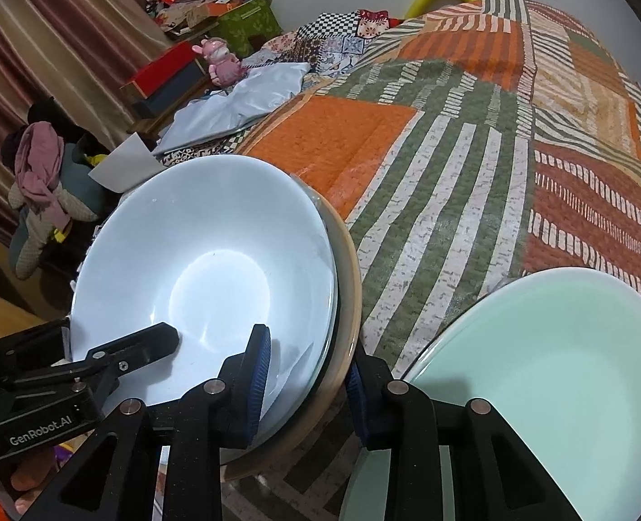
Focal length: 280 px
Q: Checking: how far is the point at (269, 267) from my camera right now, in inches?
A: Around 5.5 in.
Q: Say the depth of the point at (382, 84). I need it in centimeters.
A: That's 24.7 cm.
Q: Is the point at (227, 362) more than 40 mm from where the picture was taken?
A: Yes.
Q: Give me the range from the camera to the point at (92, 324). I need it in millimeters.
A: That's 117 mm.
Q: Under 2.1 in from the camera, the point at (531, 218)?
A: No.
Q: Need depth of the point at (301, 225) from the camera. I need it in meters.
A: The depth is 0.110 m.
